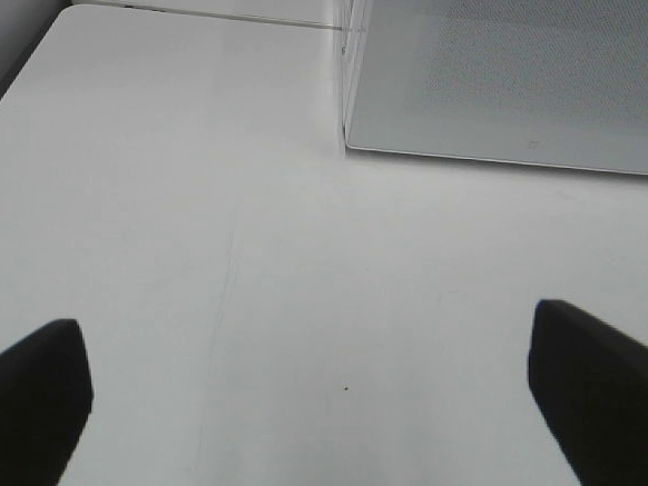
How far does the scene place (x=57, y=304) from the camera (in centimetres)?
38.7

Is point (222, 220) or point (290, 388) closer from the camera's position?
point (290, 388)

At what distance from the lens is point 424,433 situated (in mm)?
346

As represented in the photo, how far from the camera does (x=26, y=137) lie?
49.9 centimetres

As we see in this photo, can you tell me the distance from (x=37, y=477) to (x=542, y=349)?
0.10 m

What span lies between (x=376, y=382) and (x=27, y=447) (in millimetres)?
287

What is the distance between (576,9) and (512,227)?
0.554 ft

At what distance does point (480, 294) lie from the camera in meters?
0.41

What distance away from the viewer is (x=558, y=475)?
33.6 cm

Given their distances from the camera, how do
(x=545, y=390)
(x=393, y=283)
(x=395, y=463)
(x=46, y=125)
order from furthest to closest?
1. (x=46, y=125)
2. (x=393, y=283)
3. (x=395, y=463)
4. (x=545, y=390)

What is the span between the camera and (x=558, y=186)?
1.606 ft

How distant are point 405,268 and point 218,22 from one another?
407 millimetres

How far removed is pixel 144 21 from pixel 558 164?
0.49m

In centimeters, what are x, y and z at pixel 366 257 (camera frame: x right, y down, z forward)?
(3.4, 1.1, 43.2)

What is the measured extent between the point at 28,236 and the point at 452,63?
354 mm

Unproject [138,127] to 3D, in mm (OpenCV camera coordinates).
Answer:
(-177, -111, 518)

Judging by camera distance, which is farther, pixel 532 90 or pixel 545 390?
pixel 532 90

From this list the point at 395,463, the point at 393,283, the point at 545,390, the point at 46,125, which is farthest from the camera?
the point at 46,125

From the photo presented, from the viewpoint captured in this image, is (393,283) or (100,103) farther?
(100,103)

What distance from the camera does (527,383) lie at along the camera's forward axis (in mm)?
371

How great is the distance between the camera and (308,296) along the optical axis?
405 mm

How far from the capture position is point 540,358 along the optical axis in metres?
0.12

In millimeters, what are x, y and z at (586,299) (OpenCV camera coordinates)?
(193, 41, 415)
